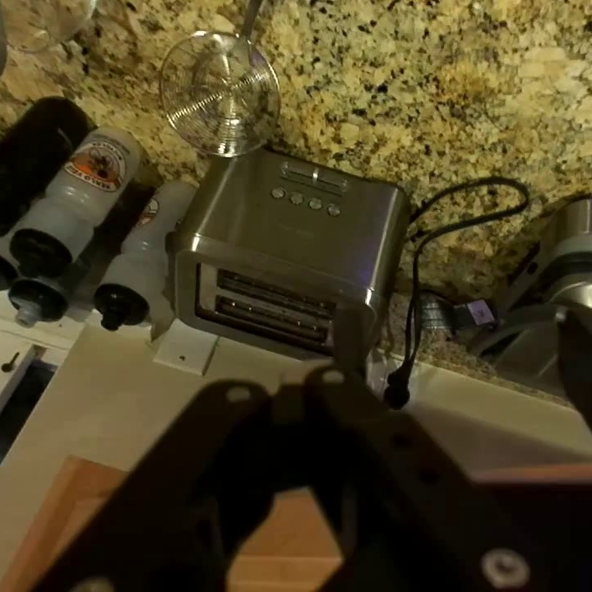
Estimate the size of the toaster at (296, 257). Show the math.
Actual span ≈ 25.3 cm
Opposite edges: (179, 225), (392, 283)
Apparent span = √((392 − 179)² + (283 − 225)²) = 221 px
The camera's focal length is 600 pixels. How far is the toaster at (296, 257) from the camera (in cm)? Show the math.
Distance from the camera = focal length × actual span / apparent span = 600 × 25.3 / 221 = 68.7 cm
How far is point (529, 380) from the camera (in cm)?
82.7
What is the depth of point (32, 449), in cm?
71.8
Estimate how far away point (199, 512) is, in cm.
9.0
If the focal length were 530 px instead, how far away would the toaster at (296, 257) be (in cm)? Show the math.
Distance from the camera = focal length × actual span / apparent span = 530 × 25.3 / 221 = 60.7 cm
